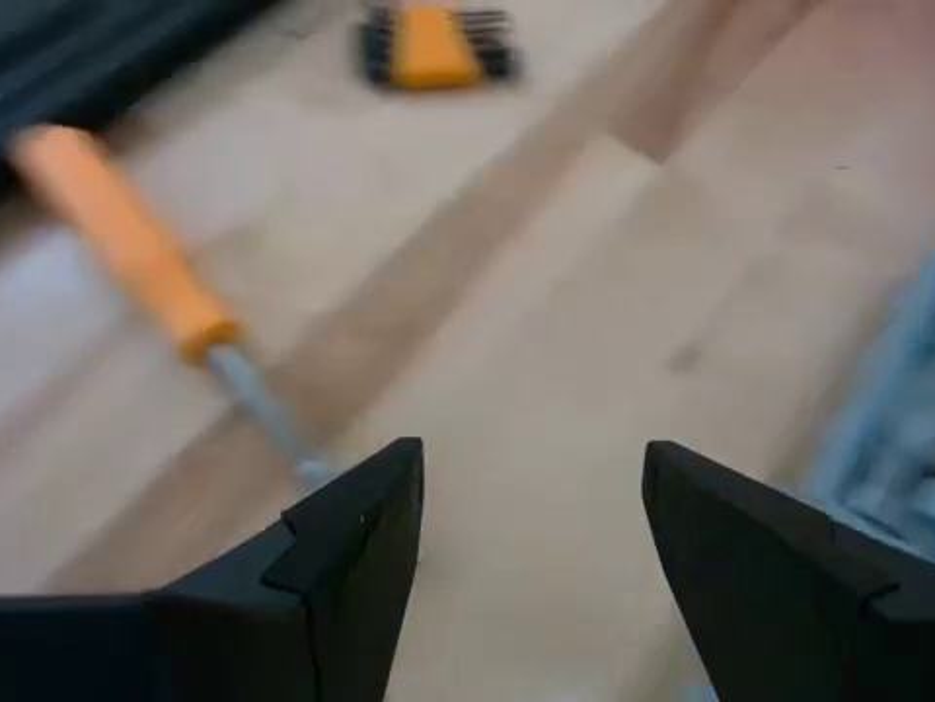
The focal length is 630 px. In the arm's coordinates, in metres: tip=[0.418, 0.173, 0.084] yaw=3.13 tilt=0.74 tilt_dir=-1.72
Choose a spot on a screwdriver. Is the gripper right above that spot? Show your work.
Screwdriver: pixel (57, 156)
Spot straight below the gripper: (490, 526)
Offset right in the picture ≈ -0.135 m
Offset up in the picture ≈ 0.104 m
Picture right, in the arm's axes = (cos(yaw), sin(yaw)) = (cos(3.13), sin(3.13)) = (-1.000, 0.012)
Picture up, in the arm's axes = (-sin(yaw), cos(yaw)) = (-0.012, -1.000)
Move = offset right · picture right + offset up · picture up = -0.135 · (-1.000, 0.012) + 0.104 · (-0.012, -1.000) = (0.134, -0.106) m
New position = tip + move = (0.418, 0.173) + (0.134, -0.106) = (0.552, 0.067) m
Length of the move = √(0.134² + (-0.106)²) = 0.171 m
Lined up (within 0.02 m)? 0.171 ≥ 0.02, so no
